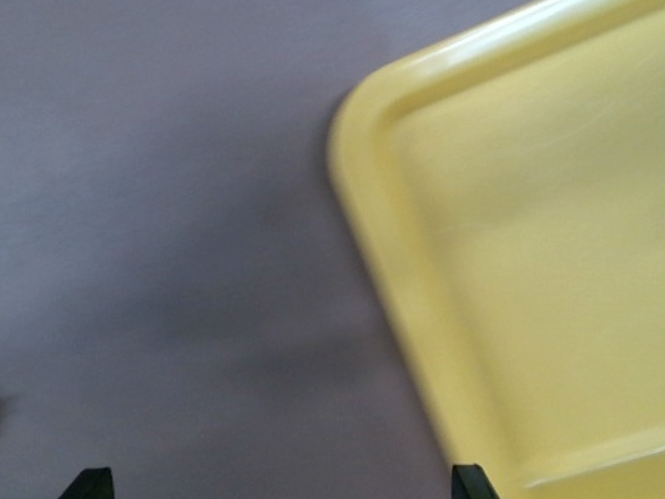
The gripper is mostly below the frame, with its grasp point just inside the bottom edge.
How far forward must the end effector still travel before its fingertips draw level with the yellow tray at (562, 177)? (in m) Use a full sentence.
Looking down the gripper's axis, the fingertips are behind the yellow tray at (562, 177) by 0.111 m.
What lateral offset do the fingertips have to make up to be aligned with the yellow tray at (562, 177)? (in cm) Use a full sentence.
The side offset from the fingertips to the yellow tray at (562, 177) works out to 12.4 cm to the right.
